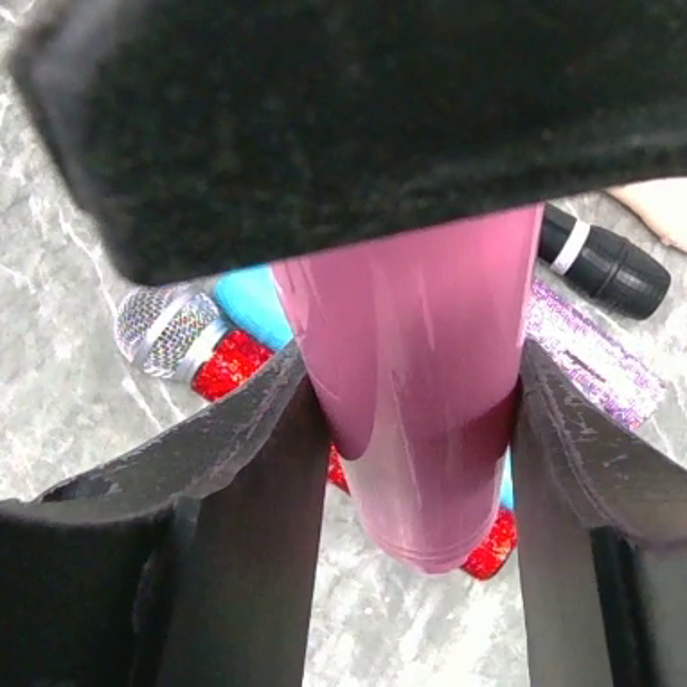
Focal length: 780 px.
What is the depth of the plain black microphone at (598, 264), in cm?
49.0
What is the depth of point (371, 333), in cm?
9.4
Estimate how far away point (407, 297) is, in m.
0.088
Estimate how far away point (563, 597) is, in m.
0.075
